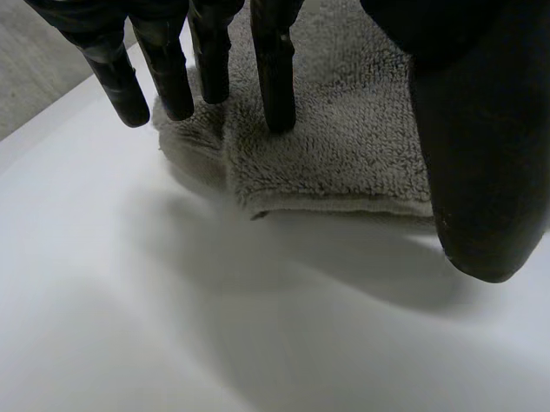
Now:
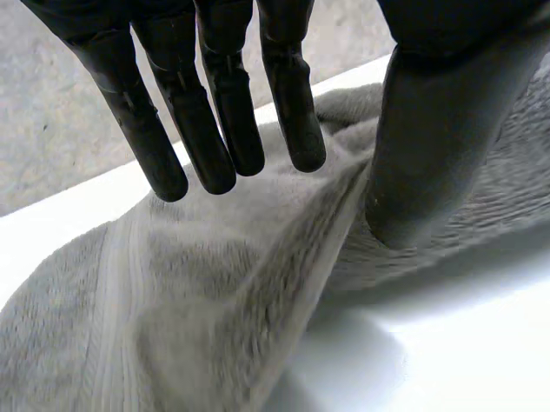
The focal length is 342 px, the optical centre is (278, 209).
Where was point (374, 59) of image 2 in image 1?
out of view
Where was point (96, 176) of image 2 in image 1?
out of view
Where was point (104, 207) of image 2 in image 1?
out of view
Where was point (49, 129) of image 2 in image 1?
out of view
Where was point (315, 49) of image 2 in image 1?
out of view
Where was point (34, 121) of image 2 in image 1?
out of view
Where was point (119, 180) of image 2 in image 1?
out of view
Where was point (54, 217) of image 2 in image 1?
out of view
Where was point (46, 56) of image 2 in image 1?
out of view
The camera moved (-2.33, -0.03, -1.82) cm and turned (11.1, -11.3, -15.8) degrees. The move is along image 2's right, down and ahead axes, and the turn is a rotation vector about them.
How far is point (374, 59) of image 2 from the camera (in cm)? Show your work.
In image 1: out of view, so can't triangulate
Estimated depth ≈ 83.6 cm
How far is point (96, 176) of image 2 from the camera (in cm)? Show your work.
In image 1: out of view, so can't triangulate
Estimated depth ≈ 57.7 cm
